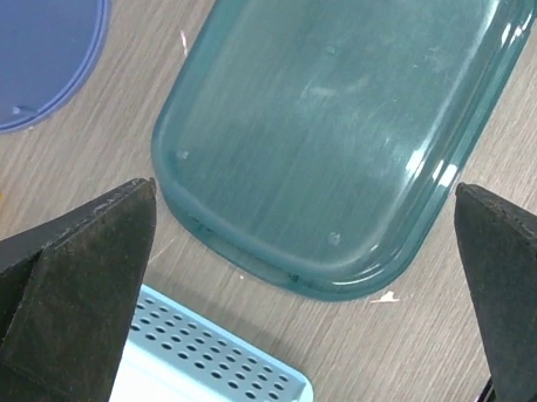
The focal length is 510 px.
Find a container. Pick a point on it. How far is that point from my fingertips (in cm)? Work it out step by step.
Where the fingertips would meet: at (303, 188), depth ≈ 14.9 cm
Container: at (365, 33), depth ≈ 40.3 cm
Ahead = object depth - fingertip depth = 40.3 - 14.9 = 25.4 cm
Right of the fingertips ≈ 4.5 cm
Down from the fingertips ≈ -9.3 cm
Straight-line distance = √(ahead² + right² + down²) = √(25.4² + 4.5² + (-9.3)²) = 27.4 cm
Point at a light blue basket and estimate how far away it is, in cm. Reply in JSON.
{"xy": [192, 365], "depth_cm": 37.6}
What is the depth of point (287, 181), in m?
0.419
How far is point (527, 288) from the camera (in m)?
0.099
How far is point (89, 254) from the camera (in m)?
0.104
